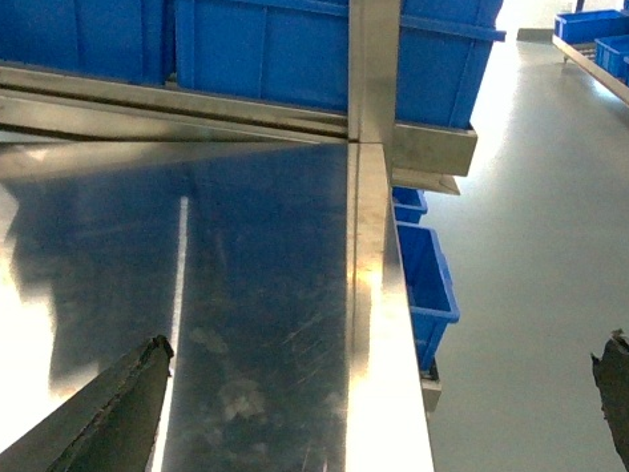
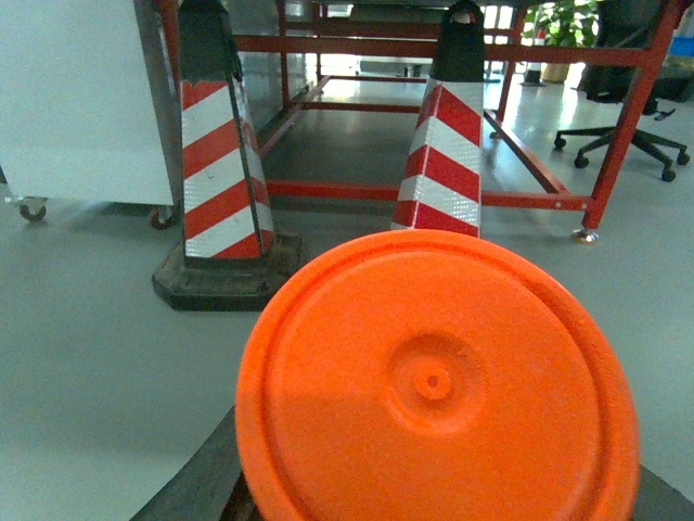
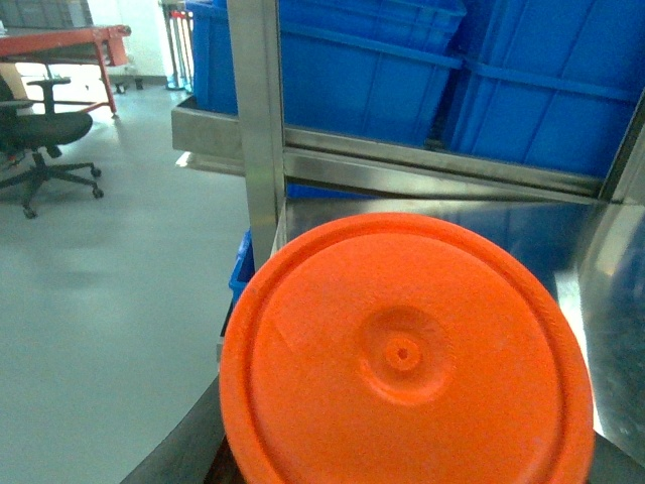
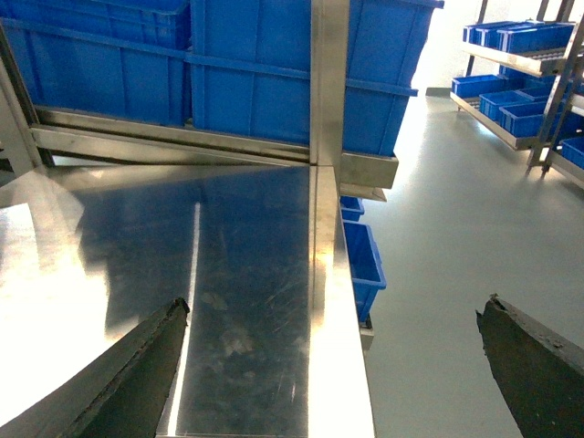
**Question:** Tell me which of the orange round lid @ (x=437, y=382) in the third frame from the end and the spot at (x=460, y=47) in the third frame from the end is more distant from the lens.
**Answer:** That would be the spot at (x=460, y=47) in the third frame from the end.

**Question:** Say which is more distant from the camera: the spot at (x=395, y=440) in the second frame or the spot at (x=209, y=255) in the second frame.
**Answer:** That's the spot at (x=209, y=255) in the second frame.

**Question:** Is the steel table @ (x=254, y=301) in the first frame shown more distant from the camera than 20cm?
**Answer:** Yes

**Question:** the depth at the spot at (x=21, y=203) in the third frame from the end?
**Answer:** Roughly 137.8cm.

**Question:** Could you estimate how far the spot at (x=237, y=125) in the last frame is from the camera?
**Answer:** 80.6cm.

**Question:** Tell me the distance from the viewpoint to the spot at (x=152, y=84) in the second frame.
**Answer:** It's 117.2cm away.

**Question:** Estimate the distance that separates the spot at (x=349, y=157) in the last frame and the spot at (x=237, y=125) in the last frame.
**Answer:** approx 25.7cm

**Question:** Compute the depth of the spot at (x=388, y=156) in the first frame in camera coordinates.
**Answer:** 75.3cm or so.

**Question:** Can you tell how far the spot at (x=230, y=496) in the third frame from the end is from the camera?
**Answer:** Depth: 6.6cm.

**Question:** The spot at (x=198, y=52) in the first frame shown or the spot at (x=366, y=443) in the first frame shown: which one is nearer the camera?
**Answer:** That would be the spot at (x=366, y=443) in the first frame shown.

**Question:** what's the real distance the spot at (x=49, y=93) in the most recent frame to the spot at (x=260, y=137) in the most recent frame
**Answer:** About 49.9cm apart.

